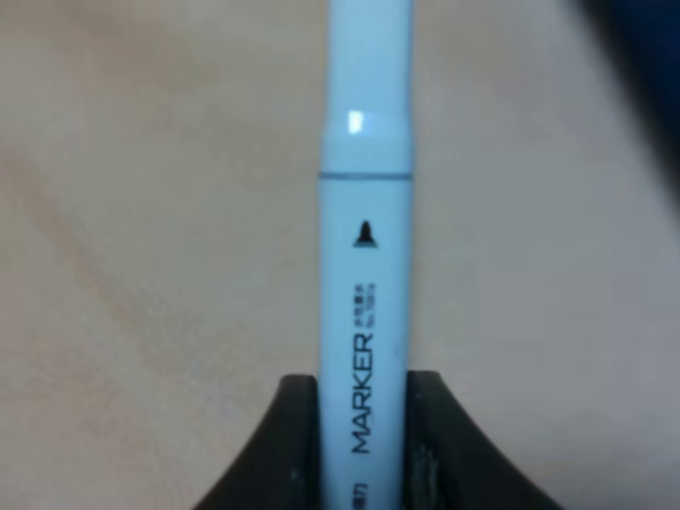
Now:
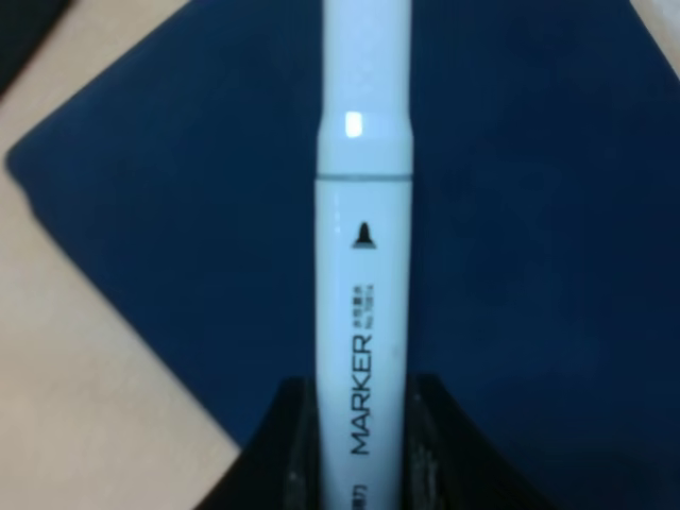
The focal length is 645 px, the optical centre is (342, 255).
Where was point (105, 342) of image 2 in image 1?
out of view
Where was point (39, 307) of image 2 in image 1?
out of view
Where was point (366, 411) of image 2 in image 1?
moved
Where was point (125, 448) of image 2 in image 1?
[502, 85]
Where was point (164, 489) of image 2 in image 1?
[543, 147]
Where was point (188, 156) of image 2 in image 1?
out of view
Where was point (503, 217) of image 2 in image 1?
out of view
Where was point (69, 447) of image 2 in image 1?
[433, 75]
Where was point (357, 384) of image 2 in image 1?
moved
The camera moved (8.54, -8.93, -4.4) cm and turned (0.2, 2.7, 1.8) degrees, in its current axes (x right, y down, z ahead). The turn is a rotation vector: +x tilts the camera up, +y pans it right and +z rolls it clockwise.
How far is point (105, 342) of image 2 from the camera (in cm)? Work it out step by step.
Match in image 1: out of view, so can't triangulate
Depth ≈ 17.5 cm
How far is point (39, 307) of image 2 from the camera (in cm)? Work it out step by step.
Match in image 1: out of view, so can't triangulate
Depth ≈ 17.2 cm
